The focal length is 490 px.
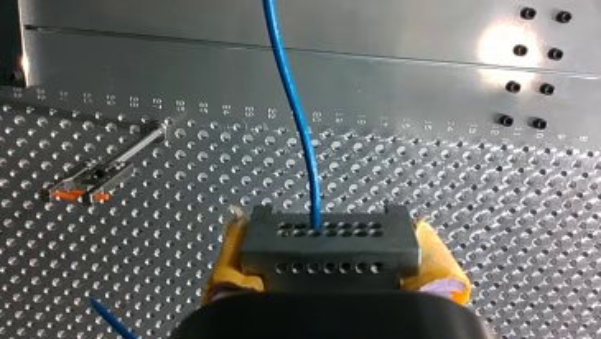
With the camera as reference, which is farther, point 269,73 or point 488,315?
point 488,315

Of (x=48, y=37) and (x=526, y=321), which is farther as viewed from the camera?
(x=526, y=321)

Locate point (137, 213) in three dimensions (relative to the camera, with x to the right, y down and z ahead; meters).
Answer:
(-0.154, 0.041, 0.476)

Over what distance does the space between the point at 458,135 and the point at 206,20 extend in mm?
240

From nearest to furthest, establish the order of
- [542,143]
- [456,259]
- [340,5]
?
[340,5] < [542,143] < [456,259]

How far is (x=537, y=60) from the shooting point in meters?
0.417

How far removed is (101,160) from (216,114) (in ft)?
0.370

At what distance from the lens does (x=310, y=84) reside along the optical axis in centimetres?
43.0

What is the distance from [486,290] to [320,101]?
25.3cm

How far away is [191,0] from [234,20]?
0.037 meters

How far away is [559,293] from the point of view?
19.16 inches

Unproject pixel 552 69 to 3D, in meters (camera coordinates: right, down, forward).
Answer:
(0.217, -0.086, 0.420)

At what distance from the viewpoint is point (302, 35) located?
41.8cm

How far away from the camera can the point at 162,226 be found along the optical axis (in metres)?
0.477

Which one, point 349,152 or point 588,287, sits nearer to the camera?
point 349,152

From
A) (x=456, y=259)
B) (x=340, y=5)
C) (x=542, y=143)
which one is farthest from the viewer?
(x=456, y=259)

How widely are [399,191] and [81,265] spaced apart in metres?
0.315

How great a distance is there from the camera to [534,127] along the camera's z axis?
435 millimetres

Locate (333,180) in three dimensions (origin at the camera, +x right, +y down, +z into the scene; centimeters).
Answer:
(3.1, 1.0, 45.7)

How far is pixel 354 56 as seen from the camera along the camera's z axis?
16.62 inches

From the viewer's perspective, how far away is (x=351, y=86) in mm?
430

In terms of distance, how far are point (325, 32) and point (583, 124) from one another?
9.59 inches

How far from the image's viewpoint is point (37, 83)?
0.439 metres
